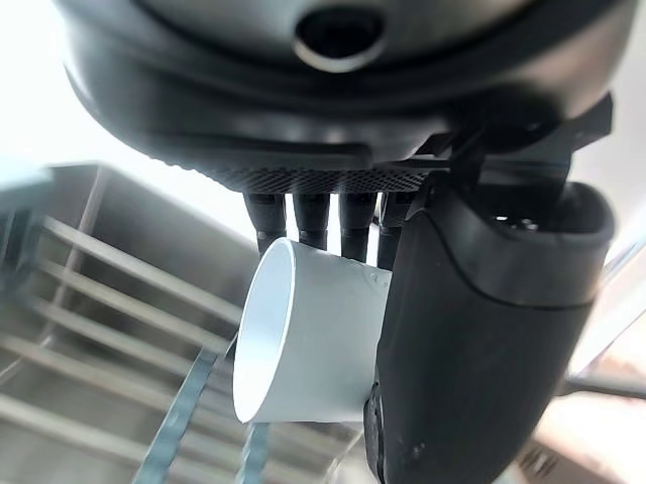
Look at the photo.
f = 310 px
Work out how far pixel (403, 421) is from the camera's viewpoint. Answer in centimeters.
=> 7.7 cm
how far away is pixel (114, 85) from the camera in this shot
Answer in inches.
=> 1.9 in
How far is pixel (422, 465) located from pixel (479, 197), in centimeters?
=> 6.5 cm
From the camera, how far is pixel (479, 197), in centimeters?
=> 5.6 cm
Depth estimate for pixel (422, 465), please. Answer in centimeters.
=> 7.5 cm
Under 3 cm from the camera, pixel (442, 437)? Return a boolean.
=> False
